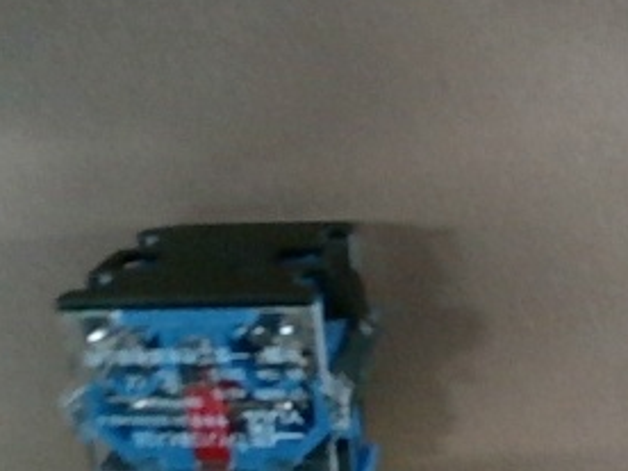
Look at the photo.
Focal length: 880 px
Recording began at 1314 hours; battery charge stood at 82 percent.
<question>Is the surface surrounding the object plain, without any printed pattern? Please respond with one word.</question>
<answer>Yes</answer>
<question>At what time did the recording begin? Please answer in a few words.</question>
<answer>At 1314 hours.</answer>
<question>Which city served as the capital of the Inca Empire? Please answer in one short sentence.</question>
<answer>The capital of the Inca Empire was Cusco.</answer>
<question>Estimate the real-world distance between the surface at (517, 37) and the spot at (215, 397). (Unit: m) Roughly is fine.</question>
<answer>0.06</answer>
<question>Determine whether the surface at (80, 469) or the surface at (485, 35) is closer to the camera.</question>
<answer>surface at (485, 35)</answer>
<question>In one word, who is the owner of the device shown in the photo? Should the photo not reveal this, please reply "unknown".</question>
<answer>Unknown</answer>
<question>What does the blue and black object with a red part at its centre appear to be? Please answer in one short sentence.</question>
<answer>It appears to be an electrical component.</answer>
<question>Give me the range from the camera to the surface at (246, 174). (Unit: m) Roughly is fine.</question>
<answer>0.13</answer>
